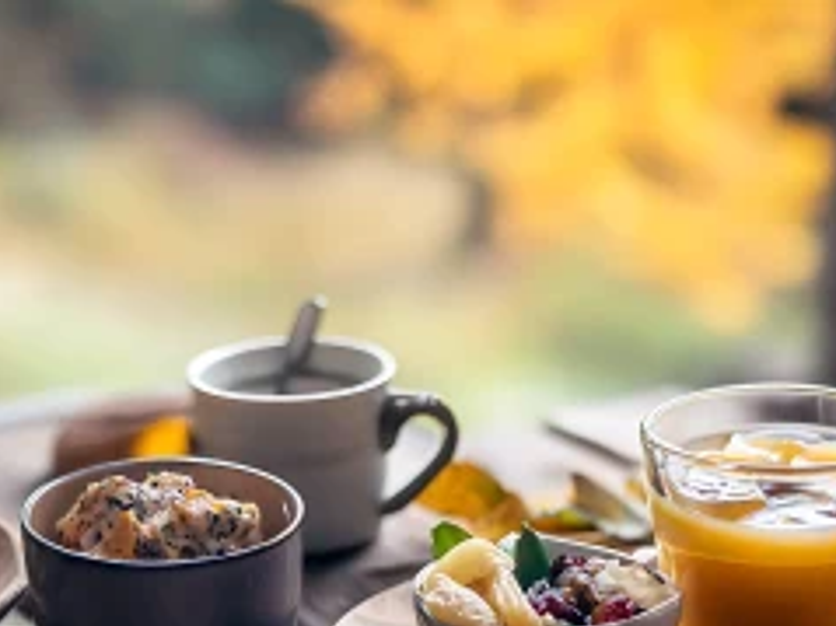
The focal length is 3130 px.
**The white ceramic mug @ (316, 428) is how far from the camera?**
Depth: 46 inches.

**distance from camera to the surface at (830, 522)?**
41 inches from the camera.

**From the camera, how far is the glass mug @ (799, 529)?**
Around 41 inches.

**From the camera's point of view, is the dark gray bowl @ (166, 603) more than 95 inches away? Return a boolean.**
false

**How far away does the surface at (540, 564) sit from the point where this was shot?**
Maybe 42 inches.

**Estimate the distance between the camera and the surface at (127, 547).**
Close to 40 inches.

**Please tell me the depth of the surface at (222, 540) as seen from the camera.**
It's 41 inches away.

